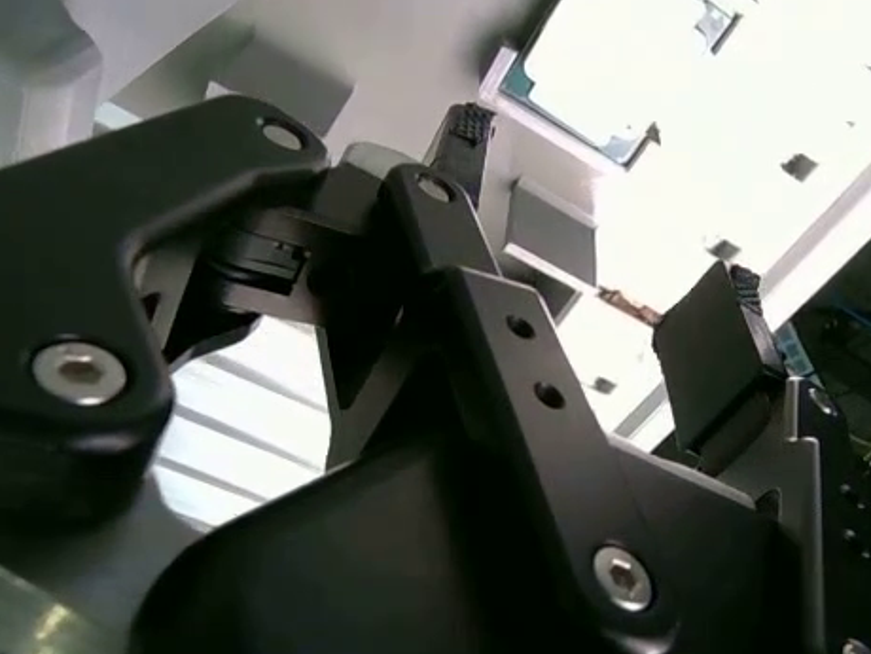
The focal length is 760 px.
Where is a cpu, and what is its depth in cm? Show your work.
Location: (623, 46)
Endpoints: (553, 9), (678, 92)
Size in the image = sqrt((678 - 553)^2 + (92 - 9)^2) = 150 px
Actual size ≈ 4.4 cm
Depth = focal length * actual size / size in the image = 760 * 4.4 / 150 = 22.3 cm
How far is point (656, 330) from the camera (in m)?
0.166
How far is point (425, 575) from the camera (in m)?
0.069
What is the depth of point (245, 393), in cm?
34.0
